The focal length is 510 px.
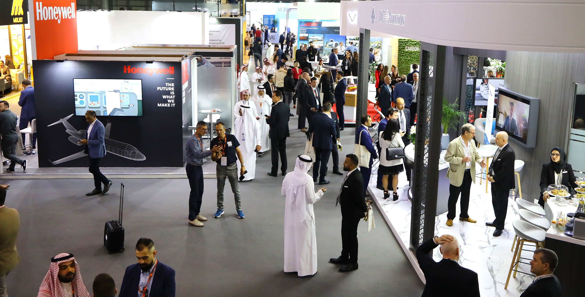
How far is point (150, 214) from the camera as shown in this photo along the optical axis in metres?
7.33

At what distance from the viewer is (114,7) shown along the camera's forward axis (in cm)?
2341

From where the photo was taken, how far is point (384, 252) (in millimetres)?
6246

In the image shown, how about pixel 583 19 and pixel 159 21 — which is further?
pixel 159 21

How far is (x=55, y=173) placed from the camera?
8930 millimetres

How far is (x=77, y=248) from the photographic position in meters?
6.20

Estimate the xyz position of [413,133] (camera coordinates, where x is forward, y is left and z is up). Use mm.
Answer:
(8297, -1971, 247)

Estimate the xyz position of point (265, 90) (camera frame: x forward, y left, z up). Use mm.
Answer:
(10867, 583, 1240)

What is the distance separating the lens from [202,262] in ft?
19.3

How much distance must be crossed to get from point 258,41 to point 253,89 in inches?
365

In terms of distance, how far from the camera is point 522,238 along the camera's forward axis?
5367mm

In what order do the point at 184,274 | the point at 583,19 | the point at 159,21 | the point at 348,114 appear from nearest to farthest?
the point at 583,19 < the point at 184,274 < the point at 348,114 < the point at 159,21

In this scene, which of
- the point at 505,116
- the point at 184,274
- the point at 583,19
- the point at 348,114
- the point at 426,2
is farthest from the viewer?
the point at 348,114

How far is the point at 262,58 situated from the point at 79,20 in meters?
15.4

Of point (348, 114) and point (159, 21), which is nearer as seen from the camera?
point (348, 114)

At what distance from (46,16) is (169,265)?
5.61 m

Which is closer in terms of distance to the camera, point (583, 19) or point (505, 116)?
point (583, 19)

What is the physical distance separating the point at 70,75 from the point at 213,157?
3826mm

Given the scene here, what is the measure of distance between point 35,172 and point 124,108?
1921 mm

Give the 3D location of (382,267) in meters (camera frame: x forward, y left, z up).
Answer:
(5.83, -1.02, -1.36)

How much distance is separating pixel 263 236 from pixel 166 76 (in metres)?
3.89

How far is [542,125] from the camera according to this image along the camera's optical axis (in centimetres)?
732

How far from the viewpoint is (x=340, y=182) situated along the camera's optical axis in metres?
8.87
